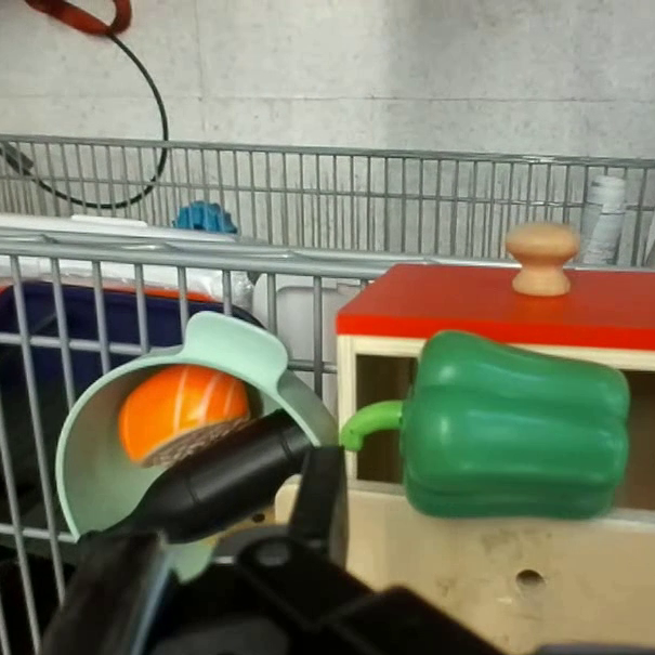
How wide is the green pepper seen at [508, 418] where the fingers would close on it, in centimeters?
The green pepper seen at [508, 418]: about 4.5 cm.

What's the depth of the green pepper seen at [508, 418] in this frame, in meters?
About 0.190 m from the camera.

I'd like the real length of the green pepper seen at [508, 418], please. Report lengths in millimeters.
That's around 67 mm.

